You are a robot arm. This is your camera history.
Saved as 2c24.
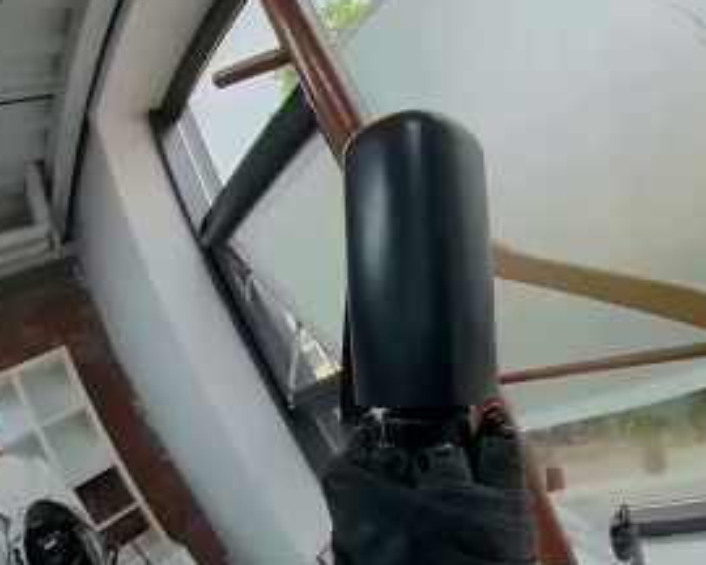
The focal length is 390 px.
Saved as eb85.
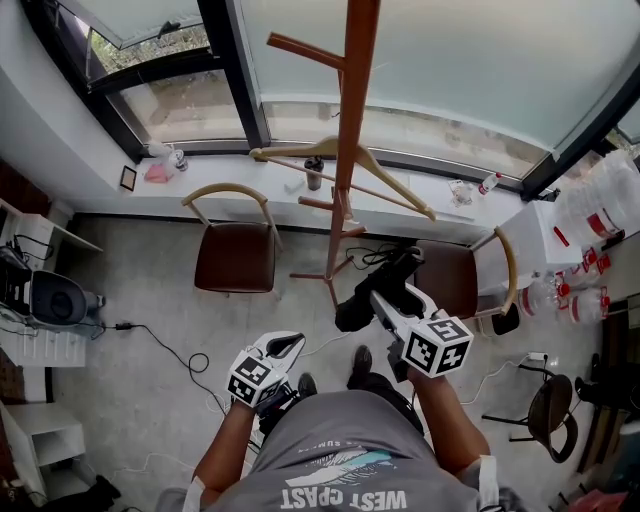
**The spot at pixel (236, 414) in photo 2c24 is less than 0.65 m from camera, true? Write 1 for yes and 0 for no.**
0

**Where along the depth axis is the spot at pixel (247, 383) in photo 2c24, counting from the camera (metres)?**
About 1.61 m

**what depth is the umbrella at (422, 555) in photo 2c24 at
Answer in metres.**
About 0.07 m

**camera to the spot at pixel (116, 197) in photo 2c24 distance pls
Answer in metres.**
About 1.67 m

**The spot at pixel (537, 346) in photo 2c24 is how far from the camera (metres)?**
About 0.92 m

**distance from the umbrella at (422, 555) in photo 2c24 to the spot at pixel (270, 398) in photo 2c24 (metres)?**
About 1.67 m

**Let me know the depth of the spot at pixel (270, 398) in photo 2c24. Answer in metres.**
About 1.64 m

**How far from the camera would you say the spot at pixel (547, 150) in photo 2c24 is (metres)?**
About 0.83 m

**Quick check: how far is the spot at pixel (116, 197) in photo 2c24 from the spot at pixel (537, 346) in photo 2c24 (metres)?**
About 1.74 m

